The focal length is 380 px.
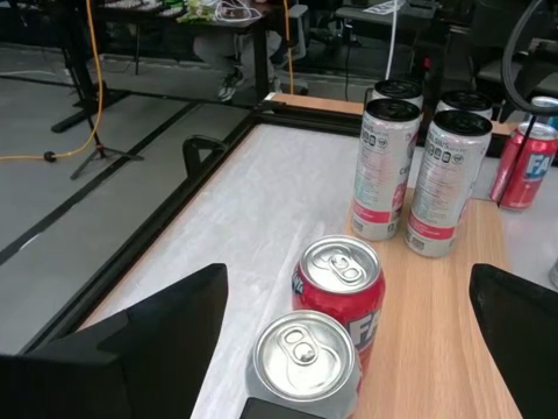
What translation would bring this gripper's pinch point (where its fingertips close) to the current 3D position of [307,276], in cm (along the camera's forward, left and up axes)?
(13.6, 0.1, -2.3)

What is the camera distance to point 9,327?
1505 millimetres

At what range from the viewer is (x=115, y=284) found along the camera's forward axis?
46.6cm

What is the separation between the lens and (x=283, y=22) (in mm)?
2417

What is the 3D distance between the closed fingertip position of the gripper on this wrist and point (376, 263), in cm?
15.0

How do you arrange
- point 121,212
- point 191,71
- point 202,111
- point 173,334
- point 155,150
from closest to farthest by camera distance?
point 173,334
point 121,212
point 155,150
point 202,111
point 191,71

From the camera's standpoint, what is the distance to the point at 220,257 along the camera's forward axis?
19.49 inches

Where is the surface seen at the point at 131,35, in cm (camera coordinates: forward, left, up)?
(371.7, 139.6, 165.9)

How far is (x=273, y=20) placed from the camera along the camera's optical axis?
89.41 inches

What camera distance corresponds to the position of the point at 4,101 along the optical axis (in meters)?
3.266

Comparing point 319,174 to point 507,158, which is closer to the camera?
point 507,158

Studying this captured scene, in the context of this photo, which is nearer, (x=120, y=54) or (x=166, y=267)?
(x=166, y=267)

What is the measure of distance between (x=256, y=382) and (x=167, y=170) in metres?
2.278

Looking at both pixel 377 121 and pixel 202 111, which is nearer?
pixel 377 121

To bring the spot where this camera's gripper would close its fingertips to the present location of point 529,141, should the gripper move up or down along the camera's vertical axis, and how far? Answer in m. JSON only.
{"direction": "up", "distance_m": 0.114}

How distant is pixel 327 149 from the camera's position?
71.5 centimetres

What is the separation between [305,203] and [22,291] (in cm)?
157.4

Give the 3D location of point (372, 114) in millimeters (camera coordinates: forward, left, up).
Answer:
(358, -91, 91)

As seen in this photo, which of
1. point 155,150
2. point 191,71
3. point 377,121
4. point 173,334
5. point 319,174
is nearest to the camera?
point 173,334

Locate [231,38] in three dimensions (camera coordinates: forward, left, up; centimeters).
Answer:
(234.7, 28.5, 104.7)

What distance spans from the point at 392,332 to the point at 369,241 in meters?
0.124

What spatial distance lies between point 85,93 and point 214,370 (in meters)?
2.705

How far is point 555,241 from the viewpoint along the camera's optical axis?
496mm

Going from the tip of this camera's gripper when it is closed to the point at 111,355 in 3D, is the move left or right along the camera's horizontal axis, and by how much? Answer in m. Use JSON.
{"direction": "left", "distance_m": 0.046}

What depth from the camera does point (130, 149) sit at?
2.559m

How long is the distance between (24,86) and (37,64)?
1.998 ft

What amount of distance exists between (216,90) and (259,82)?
38.85 inches
